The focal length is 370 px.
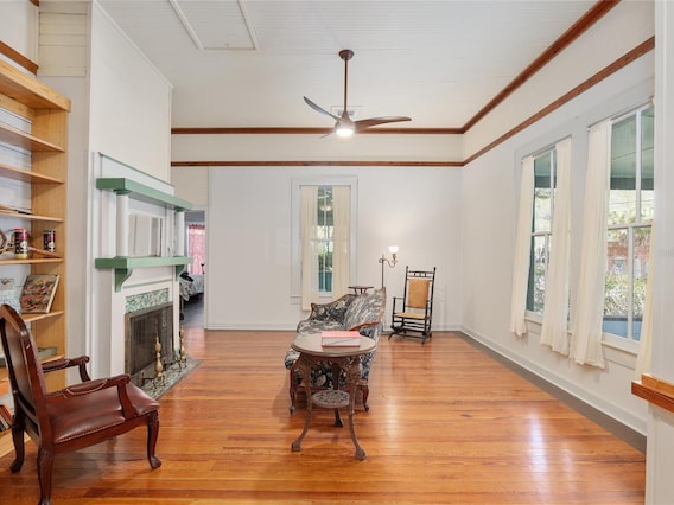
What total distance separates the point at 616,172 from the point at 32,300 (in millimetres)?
4946

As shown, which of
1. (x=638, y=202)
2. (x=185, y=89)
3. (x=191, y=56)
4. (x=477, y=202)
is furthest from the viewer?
(x=477, y=202)

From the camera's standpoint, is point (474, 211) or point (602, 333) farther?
point (474, 211)

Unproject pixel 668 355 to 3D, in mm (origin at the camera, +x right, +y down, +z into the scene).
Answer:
(1183, 367, 1366)

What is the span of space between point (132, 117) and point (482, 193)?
4.77 meters

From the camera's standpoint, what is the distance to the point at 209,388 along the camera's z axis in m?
3.63

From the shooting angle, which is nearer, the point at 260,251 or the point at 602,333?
the point at 602,333

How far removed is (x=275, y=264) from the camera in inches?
252

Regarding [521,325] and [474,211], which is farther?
[474,211]

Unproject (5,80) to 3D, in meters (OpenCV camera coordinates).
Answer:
(-2.21, -1.15, 2.35)

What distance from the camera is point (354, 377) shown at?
2629 millimetres

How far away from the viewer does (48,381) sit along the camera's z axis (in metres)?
2.81

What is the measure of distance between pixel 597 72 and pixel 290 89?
3.28m

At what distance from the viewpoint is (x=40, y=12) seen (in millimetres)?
2957

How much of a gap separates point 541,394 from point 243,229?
4852 mm

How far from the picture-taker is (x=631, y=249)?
3.09 m

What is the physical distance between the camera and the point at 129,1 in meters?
3.06

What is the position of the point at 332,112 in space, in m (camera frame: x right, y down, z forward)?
(-0.07, -2.06, 5.39)

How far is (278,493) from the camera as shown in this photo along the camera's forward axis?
210cm

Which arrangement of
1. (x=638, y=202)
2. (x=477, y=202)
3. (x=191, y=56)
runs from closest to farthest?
(x=638, y=202) < (x=191, y=56) < (x=477, y=202)

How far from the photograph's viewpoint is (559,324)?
3.66 meters

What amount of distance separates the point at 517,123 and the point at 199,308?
7882mm

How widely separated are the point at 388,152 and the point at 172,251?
13.0 ft
